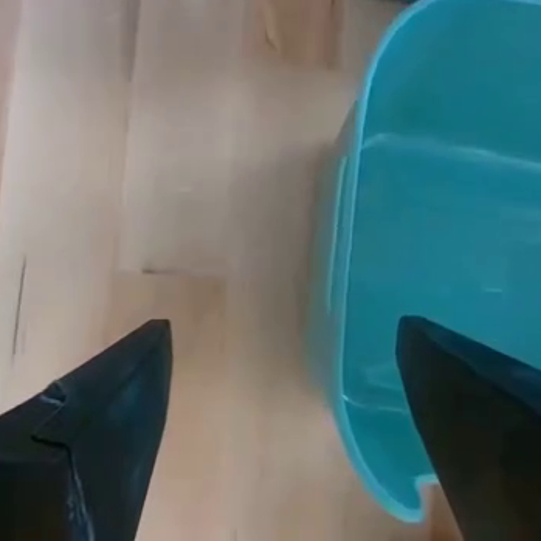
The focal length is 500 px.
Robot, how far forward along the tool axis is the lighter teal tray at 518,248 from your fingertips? 109 mm
